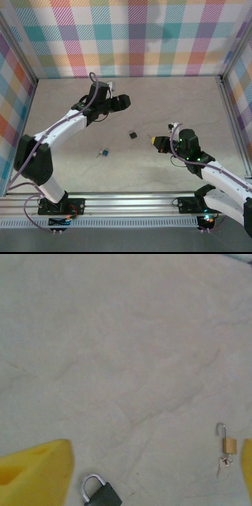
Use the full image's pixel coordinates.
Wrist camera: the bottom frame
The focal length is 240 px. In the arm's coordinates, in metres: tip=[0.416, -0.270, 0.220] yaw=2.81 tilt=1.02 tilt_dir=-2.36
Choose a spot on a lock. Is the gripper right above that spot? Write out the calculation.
Lock: at (101, 495)
Going straight down, the gripper lands at: (43, 460)
Offset right in the picture ≈ 0.062 m
Offset up in the picture ≈ -0.035 m
Picture right, in the arm's axes = (cos(yaw), sin(yaw)) = (cos(2.81), sin(2.81)) = (-0.946, 0.326)
Picture up, in the arm's axes = (-sin(yaw), cos(yaw)) = (-0.326, -0.946)
Move = offset right · picture right + offset up · picture up = 0.062 · (-0.946, 0.326) + (-0.035) · (-0.326, -0.946) = (-0.047, 0.053) m
Goal = tip + move = (0.416, -0.270) + (-0.047, 0.053) = (0.369, -0.217) m
Length of the move = √((-0.047)² + 0.053²) = 0.071 m
Lined up (within 0.02 m)? 0.071 ≥ 0.02, so no
